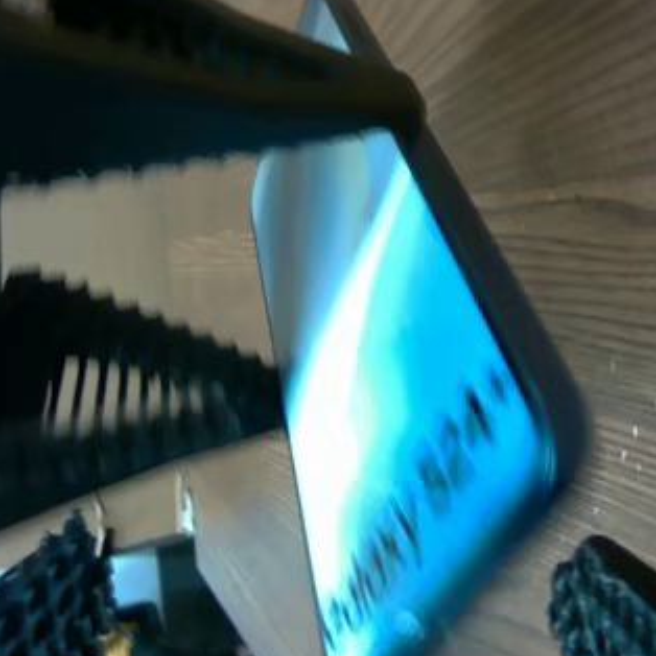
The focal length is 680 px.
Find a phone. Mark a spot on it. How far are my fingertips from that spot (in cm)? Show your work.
Where the fingertips would meet: pixel (349, 567), depth: about 9.5 cm
Phone: pixel (437, 425), depth: about 9.7 cm
Ahead = object depth - fingertip depth = 9.7 - 9.5 = 0.2 cm
Right of the fingertips: about 1.3 cm
Down from the fingertips: about -2.0 cm
Total distance = sqrt(ahead^2 + right^2 + down^2) = sqrt(0.2^2 + 1.3^2 + (-2.0)^2) = 2.4 cm
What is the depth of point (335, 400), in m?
0.131
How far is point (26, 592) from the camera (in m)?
0.073
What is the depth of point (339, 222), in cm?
13.7
